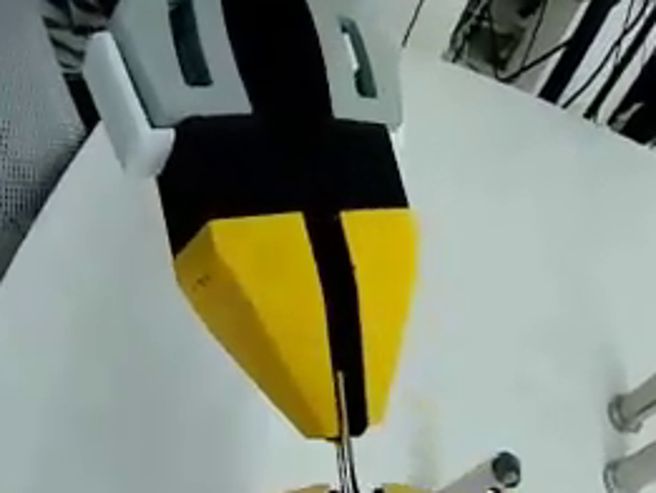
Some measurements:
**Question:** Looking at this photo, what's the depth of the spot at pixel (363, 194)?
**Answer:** 11.6 cm.

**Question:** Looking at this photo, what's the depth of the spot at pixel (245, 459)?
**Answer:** 19.8 cm.

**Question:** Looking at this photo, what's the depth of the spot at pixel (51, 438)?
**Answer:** 17.7 cm.

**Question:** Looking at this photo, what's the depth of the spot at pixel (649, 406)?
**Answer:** 24.5 cm.

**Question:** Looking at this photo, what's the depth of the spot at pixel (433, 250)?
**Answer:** 31.1 cm.

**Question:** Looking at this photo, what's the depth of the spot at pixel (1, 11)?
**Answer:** 22.3 cm.

